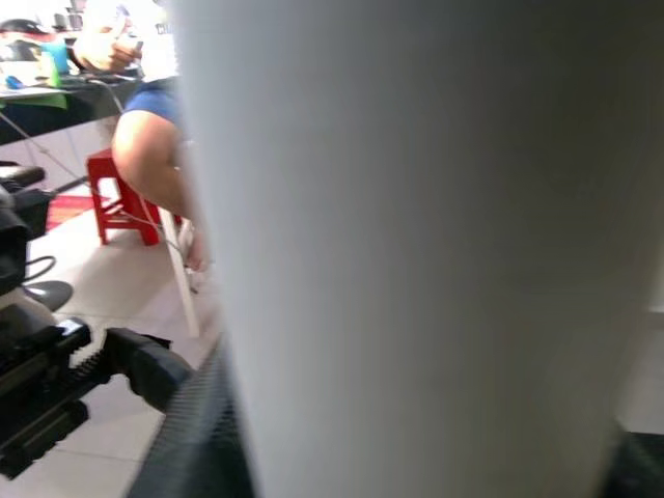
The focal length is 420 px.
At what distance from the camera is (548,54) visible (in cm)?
3.9

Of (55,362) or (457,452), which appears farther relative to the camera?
(55,362)

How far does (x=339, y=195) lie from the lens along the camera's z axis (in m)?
0.04

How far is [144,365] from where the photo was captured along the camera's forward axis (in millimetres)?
178

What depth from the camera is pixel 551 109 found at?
4.0 centimetres

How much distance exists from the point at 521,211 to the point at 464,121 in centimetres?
1.1

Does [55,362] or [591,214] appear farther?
[55,362]

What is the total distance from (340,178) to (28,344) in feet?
0.58

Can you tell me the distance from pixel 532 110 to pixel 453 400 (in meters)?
0.04

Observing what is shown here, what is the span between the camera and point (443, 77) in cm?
4.0

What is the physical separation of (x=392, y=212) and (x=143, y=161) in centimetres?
96.7

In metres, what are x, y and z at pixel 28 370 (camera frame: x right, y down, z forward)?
(-0.118, 0.048, 0.162)

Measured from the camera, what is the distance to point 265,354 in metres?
0.05

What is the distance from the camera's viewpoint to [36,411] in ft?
0.55

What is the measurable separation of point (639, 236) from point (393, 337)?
0.096 feet

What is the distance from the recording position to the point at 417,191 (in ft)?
0.14

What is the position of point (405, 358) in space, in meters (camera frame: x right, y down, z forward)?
(0.009, 0.013, 0.050)

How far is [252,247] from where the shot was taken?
48 mm

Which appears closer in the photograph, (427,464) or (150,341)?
(427,464)

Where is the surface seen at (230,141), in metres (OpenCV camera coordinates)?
(-0.011, -0.011, 0.045)

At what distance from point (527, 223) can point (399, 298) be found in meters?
0.02
